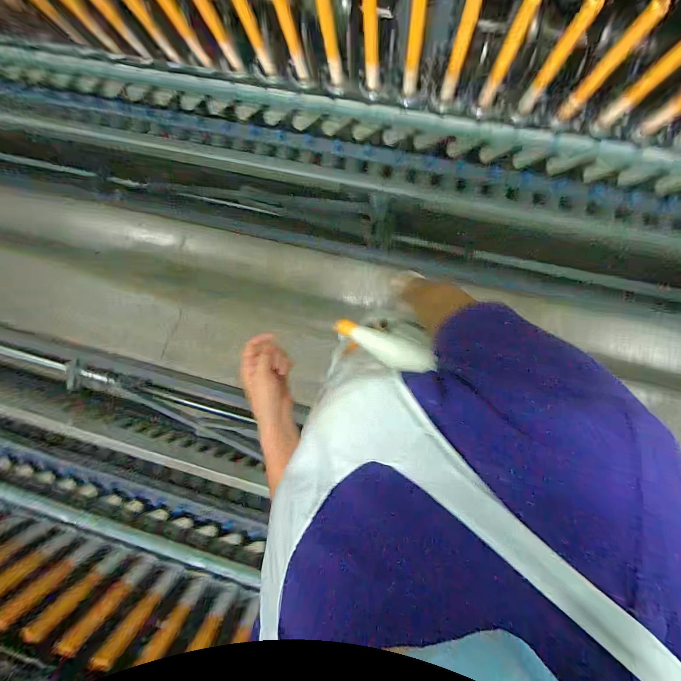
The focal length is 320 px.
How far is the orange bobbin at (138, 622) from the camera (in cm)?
62.2
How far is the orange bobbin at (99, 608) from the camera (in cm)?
63.1
